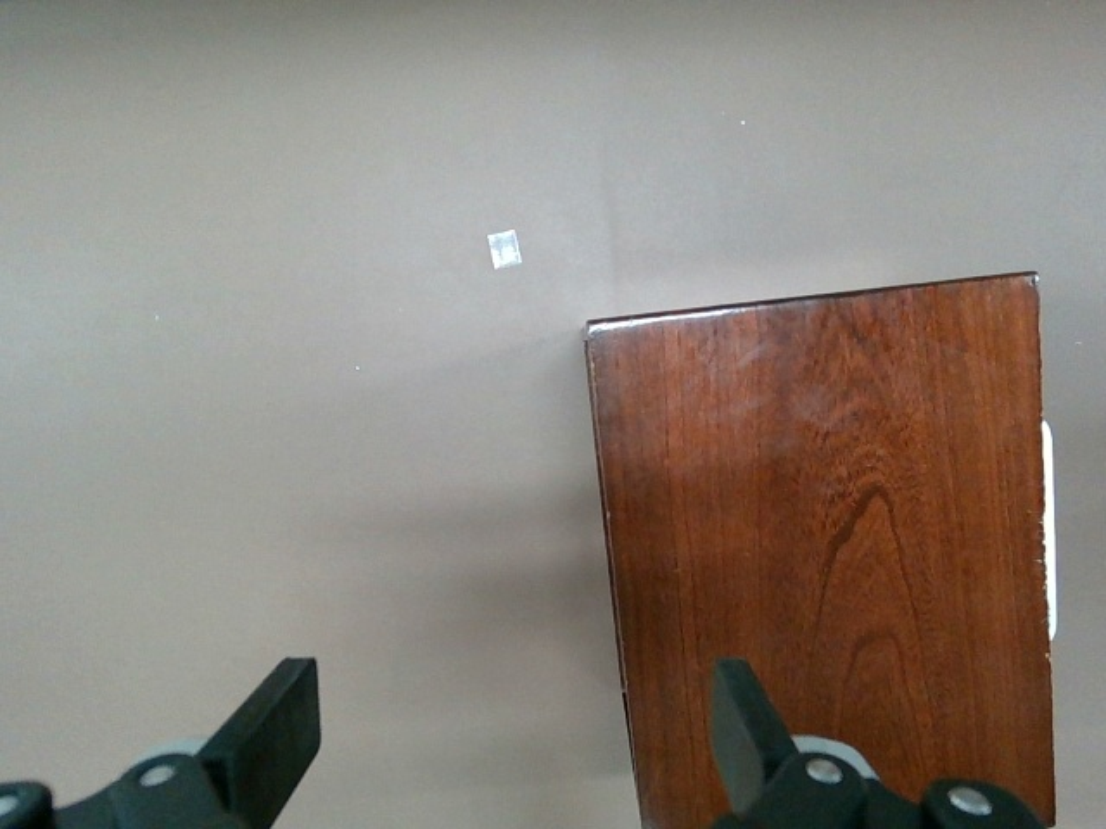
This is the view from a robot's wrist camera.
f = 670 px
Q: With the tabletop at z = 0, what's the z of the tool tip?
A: 0.433 metres
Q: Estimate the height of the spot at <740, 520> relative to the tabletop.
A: 0.207 metres
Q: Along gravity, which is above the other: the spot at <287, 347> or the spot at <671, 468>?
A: the spot at <671, 468>
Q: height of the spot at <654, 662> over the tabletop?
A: 0.207 metres
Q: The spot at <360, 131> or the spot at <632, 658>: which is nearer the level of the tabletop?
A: the spot at <360, 131>
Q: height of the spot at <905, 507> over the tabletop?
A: 0.207 metres
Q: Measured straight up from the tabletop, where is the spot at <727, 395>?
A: 0.208 metres
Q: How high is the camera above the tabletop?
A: 0.589 metres
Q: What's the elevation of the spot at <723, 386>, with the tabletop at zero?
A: 0.207 metres
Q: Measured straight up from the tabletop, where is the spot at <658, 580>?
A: 0.207 metres
